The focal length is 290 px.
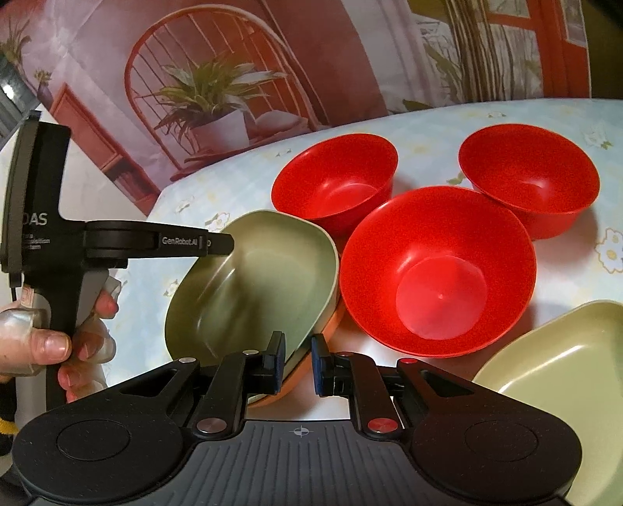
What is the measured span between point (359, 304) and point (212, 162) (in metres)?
0.593

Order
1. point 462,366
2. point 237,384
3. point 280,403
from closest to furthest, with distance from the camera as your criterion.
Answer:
point 237,384 < point 462,366 < point 280,403

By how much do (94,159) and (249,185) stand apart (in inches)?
26.92

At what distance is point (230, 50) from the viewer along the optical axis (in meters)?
0.387

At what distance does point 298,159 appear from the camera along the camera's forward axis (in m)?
0.281

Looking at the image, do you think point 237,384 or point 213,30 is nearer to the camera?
point 237,384

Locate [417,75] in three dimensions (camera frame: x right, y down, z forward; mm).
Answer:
(189, -313, 358)

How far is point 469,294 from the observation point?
173 millimetres

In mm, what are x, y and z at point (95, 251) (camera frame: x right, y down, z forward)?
(-106, -11, 127)

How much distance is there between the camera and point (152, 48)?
38.8cm

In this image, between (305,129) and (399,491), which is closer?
(399,491)

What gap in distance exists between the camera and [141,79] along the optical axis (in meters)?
0.457

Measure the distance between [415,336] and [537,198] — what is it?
16.4 cm

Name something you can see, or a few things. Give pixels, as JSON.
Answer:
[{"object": "plate", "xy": [257, 280]}]

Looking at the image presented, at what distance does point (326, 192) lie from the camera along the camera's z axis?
0.292m

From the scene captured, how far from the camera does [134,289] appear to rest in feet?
1.283

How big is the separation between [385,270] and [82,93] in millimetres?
820

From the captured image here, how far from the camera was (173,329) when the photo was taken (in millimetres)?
207
